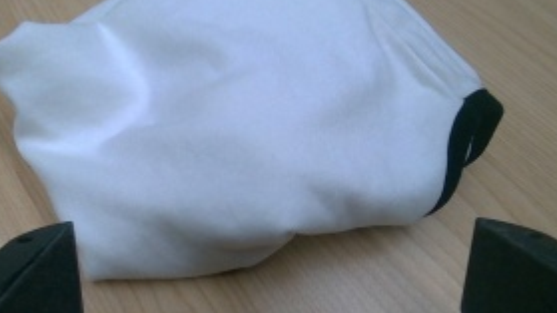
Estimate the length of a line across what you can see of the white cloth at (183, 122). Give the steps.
Physical size ≈ 16.3 cm
Edges: (31, 163), (451, 50)
Size in pixels = √((451 - 31)² + (163 - 50)²) = 435 px
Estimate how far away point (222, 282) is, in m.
0.148
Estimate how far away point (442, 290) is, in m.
0.156
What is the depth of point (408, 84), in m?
0.155
